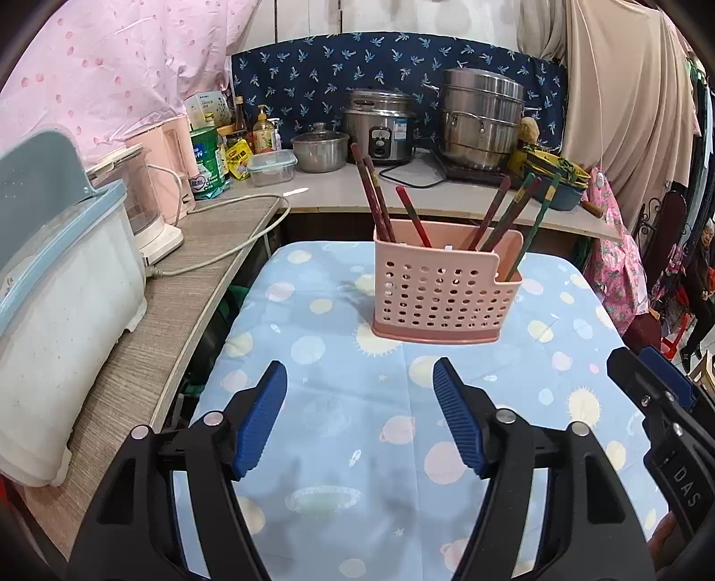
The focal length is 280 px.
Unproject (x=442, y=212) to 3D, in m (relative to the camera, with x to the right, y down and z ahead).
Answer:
(0.197, -0.182, 0.606)

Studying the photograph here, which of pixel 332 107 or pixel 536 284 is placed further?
pixel 332 107

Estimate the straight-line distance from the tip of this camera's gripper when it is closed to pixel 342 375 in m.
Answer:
0.210

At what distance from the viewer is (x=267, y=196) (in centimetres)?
60.6

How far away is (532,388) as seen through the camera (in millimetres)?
292

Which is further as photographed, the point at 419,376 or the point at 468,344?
the point at 468,344

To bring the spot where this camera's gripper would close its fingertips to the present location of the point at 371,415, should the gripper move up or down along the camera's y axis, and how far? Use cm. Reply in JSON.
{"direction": "down", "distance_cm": 10.6}

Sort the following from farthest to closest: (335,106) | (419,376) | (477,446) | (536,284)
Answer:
(335,106), (536,284), (419,376), (477,446)

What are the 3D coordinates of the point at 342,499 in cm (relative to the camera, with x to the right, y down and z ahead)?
(-1.6, 20.7, 21.4)

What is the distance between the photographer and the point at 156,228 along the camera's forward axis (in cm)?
42.6

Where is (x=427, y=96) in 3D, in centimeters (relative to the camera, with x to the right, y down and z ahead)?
(28.1, -78.4, 89.2)

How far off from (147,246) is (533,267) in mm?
770

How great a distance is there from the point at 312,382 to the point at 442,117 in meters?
0.844

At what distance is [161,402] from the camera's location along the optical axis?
22.1cm

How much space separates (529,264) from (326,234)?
20.31 inches

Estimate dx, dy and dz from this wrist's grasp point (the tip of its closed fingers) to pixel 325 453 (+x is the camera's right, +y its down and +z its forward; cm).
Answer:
(-3.5, 13.9, 12.2)

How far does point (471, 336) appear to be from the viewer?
353mm

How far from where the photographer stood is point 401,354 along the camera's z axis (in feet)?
1.147

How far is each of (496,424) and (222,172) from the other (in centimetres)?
85.8

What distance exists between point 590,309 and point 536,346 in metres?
0.191

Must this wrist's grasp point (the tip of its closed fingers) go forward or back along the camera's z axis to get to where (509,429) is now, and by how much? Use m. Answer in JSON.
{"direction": "back", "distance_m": 0.065}

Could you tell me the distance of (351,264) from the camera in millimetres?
500

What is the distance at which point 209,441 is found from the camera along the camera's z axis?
0.201ft

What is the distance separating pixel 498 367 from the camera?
0.322 meters

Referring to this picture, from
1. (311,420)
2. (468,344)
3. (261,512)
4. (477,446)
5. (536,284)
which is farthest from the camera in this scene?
(536,284)

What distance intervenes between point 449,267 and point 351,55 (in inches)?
40.24
